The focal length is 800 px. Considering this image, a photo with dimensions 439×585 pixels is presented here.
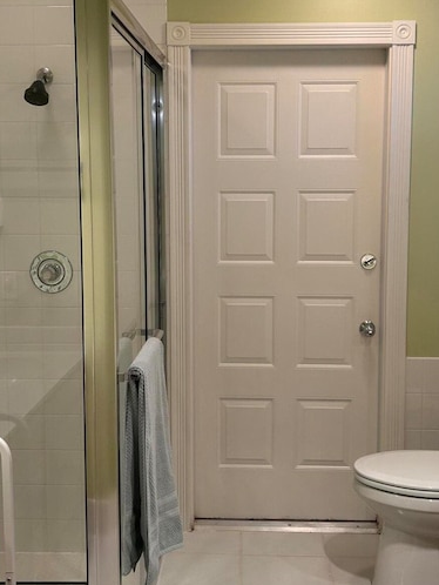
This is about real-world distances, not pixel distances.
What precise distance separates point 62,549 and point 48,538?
53 millimetres

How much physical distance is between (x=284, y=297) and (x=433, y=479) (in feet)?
3.18

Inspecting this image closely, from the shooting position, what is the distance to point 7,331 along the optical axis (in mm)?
2384

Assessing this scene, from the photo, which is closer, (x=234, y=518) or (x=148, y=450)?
(x=148, y=450)

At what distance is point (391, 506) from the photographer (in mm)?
2802

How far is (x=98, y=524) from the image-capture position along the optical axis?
2.15 meters

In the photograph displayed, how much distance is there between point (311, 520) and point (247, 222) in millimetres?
1332

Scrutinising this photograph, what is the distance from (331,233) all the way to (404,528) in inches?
46.8

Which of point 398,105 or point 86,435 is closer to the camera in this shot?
point 86,435

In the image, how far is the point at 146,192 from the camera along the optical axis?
2757 mm

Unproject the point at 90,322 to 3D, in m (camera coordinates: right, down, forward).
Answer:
(-0.34, 0.08, 2.08)

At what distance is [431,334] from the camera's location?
3261 millimetres

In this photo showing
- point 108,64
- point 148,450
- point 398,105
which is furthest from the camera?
point 398,105

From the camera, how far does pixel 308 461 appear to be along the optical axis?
348cm

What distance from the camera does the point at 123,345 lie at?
7.51 ft

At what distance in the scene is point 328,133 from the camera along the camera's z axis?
3262mm

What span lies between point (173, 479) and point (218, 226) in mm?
1179

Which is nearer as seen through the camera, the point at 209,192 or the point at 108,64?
the point at 108,64

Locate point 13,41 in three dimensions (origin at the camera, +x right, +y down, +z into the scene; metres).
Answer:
(-0.56, -0.68, 2.11)

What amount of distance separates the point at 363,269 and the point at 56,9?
1801mm

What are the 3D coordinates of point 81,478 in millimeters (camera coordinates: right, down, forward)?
(-374, 503, 2181)

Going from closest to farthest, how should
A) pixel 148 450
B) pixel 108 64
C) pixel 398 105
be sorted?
pixel 108 64 < pixel 148 450 < pixel 398 105

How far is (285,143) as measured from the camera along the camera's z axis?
3.27 meters
